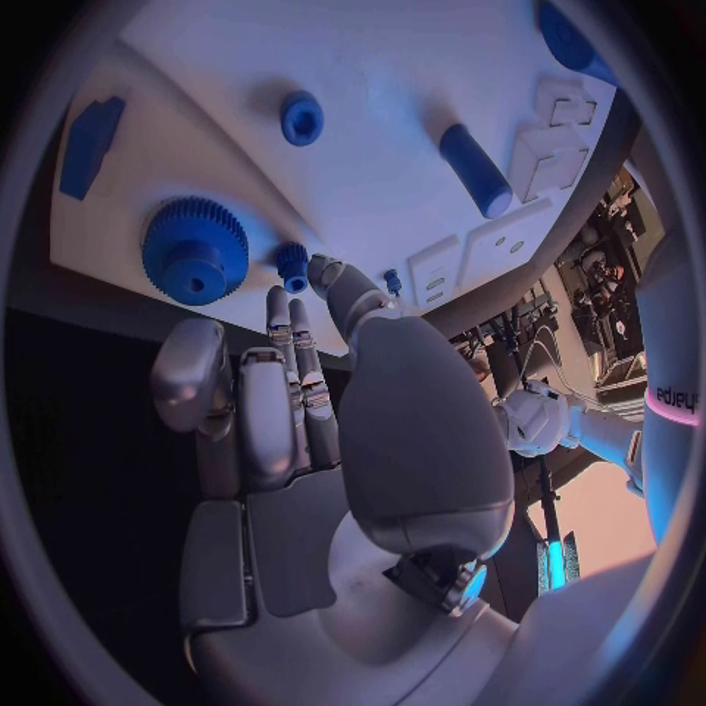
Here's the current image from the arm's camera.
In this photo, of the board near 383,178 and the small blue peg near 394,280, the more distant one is the small blue peg.
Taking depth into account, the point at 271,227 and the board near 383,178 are 6.6 cm apart.
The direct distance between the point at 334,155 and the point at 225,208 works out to 5.7 cm.
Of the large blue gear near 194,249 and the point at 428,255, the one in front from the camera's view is the large blue gear near 194,249.
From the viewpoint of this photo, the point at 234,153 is 5.9 cm away.
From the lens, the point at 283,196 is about 8.7 cm away.
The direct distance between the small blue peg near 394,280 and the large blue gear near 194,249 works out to 15.8 cm.
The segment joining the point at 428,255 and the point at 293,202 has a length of 12.9 cm.
